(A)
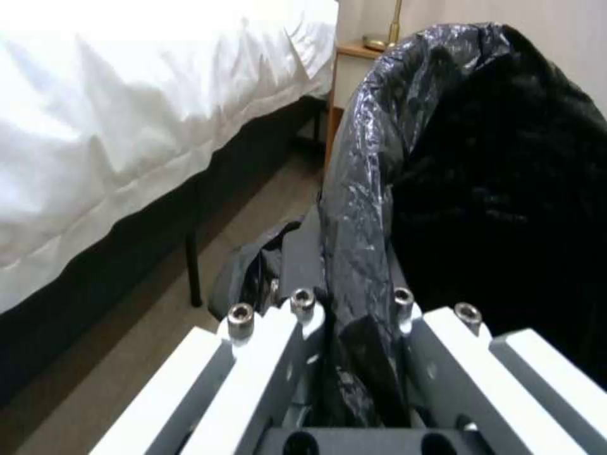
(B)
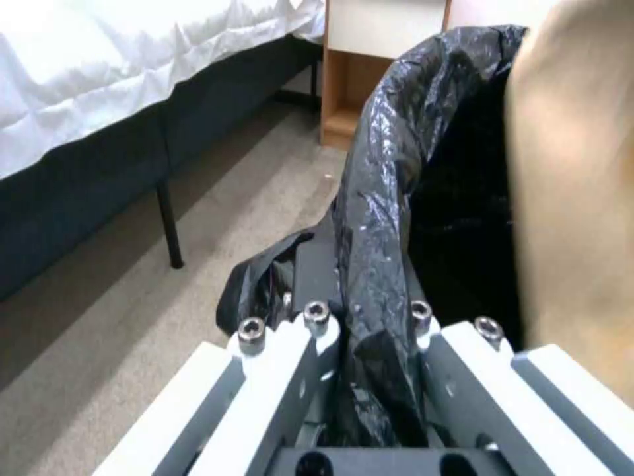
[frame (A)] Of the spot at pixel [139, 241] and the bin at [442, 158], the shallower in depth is the bin at [442, 158].
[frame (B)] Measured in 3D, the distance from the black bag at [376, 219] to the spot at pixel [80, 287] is 80.6 centimetres.
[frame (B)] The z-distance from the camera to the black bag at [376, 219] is 10.1 centimetres.
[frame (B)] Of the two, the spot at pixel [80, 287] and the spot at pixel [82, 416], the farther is the spot at pixel [80, 287].
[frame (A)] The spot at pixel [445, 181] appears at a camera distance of 18.7 centimetres.
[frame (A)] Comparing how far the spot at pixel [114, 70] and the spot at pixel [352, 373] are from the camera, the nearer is the spot at pixel [352, 373].
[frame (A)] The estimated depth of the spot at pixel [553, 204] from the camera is 18.1 centimetres.
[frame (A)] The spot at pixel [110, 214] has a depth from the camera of 42.8 centimetres.
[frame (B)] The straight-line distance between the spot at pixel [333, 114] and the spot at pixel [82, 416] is 108.5 centimetres.
